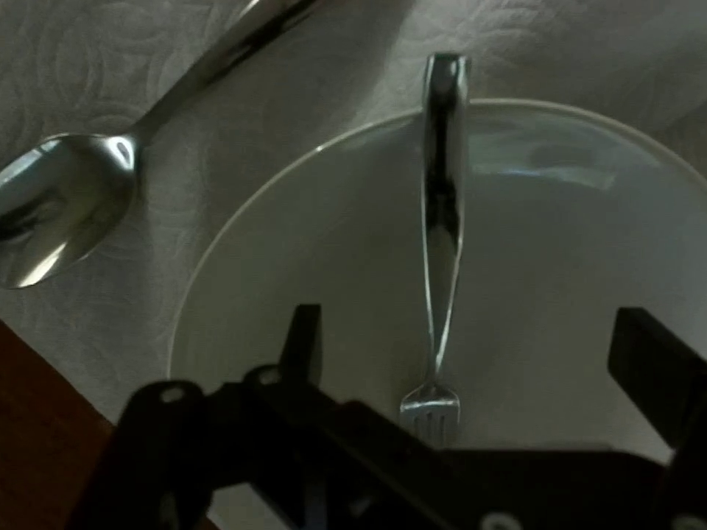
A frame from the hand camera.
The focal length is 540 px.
### Camera distance of the metal fork at pixel [445, 184]?
[1] 16.8 cm [2] 9.6 cm
1

### Camera distance of the spot at pixel [442, 271]?
[1] 3.8 cm [2] 18.5 cm [3] 6.5 cm [4] 10.9 cm
2

### Camera distance of the spot at pixel [189, 367]?
[1] 41.6 cm [2] 90.5 cm [3] 19.1 cm [4] 197.0 cm
3

### Camera distance of the metal spoon at pixel [52, 206]?
[1] 17.5 cm [2] 10.1 cm
1

### Camera distance of the white round plate at pixel [329, 220]?
[1] 17.7 cm [2] 9.1 cm
1

### Camera distance of the paper towel at pixel [595, 51]?
[1] 28.7 cm [2] 9.9 cm [3] 5.8 cm [4] 16.9 cm
4

### the depth at the spot at pixel [374, 77]?
[1] 9.4 cm [2] 18.1 cm
2

